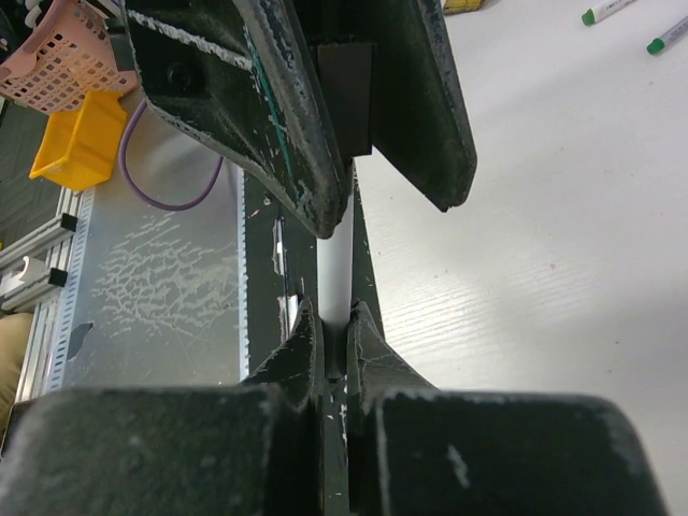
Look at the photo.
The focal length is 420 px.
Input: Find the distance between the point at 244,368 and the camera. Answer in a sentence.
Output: The camera is separated from the point at 244,368 by 44.2 centimetres.
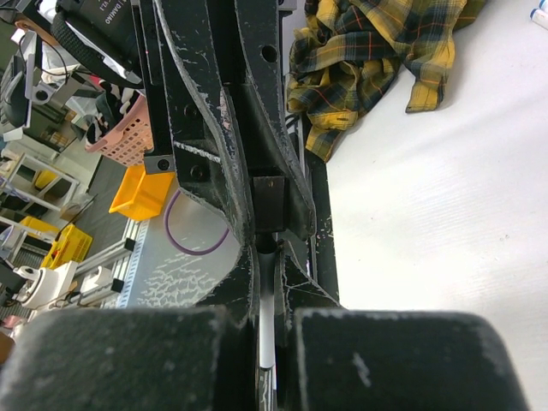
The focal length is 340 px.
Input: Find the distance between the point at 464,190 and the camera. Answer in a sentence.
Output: The camera is separated from the point at 464,190 by 37.7 centimetres.
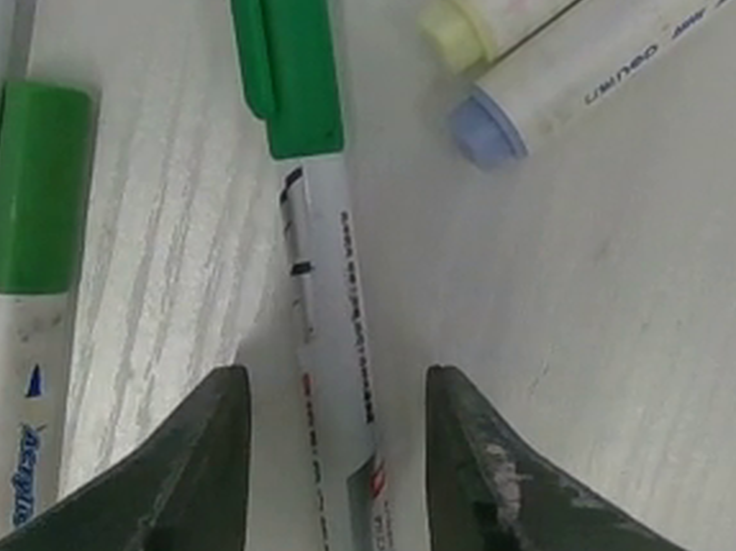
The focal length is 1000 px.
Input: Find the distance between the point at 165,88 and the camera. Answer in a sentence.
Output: The camera is separated from the point at 165,88 by 14.6 centimetres.
